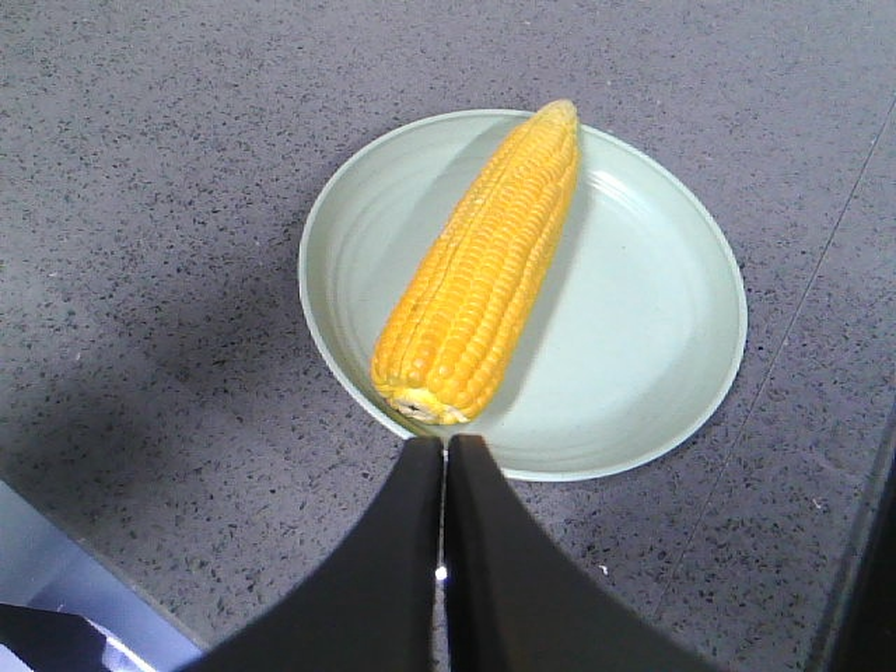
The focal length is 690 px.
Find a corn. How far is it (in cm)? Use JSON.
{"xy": [445, 343], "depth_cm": 26.0}
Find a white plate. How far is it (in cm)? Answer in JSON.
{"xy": [630, 350], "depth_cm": 31.1}
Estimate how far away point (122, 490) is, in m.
0.263
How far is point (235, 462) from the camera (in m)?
0.272
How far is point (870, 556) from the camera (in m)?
0.277
